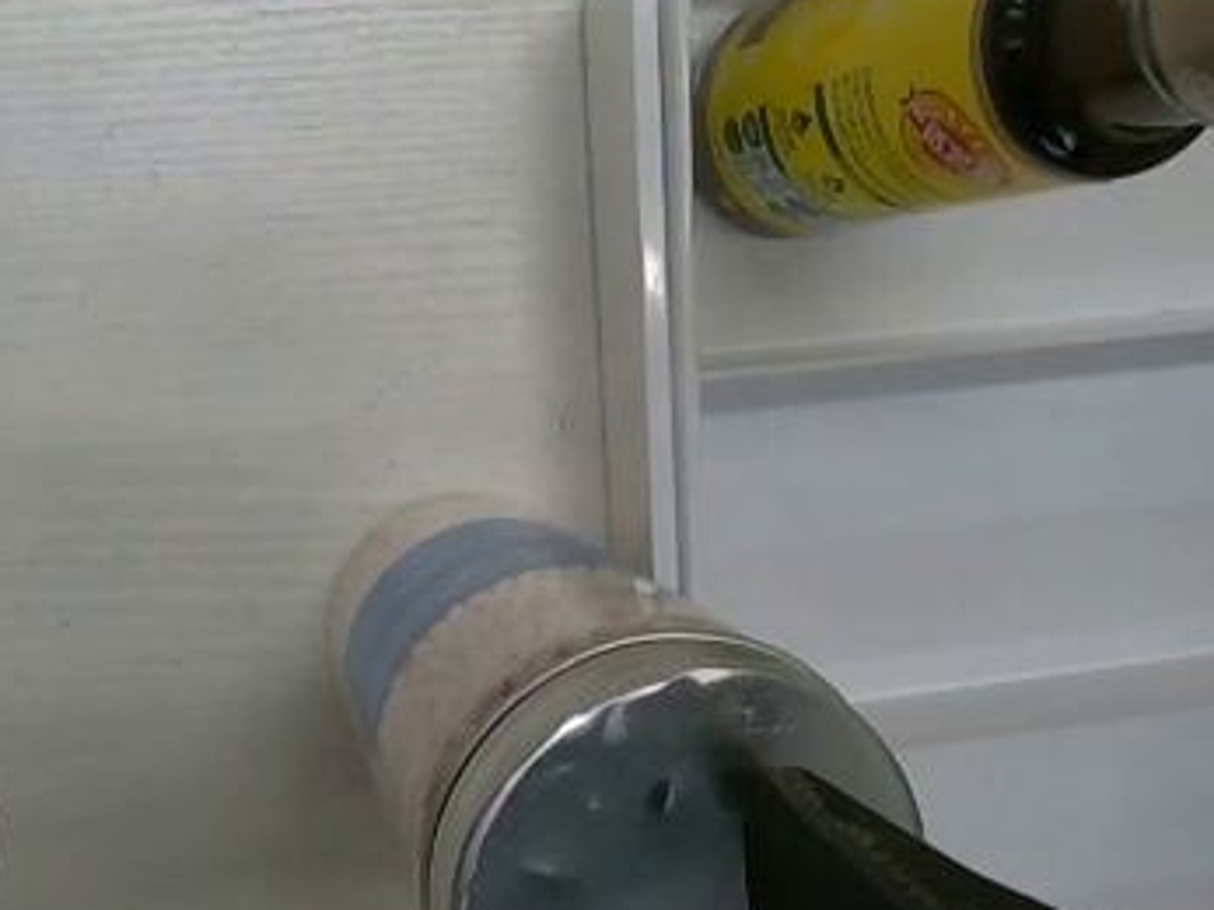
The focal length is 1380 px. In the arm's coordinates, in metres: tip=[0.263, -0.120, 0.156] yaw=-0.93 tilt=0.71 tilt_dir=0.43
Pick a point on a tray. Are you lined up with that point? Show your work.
Tray: at (1145, 484)
Where the gripper would land if lowered straight down: (265, 589)
Offset right in the image ≈ 0.197 m
Offset up in the image ≈ 0.020 m
Image right, in the arm's axes = (cos(yaw), sin(yaw)) = (cos(-0.93), sin(-0.93)) = (0.598, -0.802)
Image up, in the arm's axes = (-sin(yaw), cos(yaw)) = (0.802, 0.598)
Move = offset right · image right + offset up · image up = 0.197 · (0.598, -0.802) + 0.020 · (0.802, 0.598) = (0.134, -0.146) m
Goal = tip + move = (0.263, -0.120) + (0.134, -0.146) = (0.397, -0.266) m
Length of the move = √(0.134² + (-0.146)²) = 0.198 m
Lined up (within 0.02 m)? 0.198 ≥ 0.02, so no
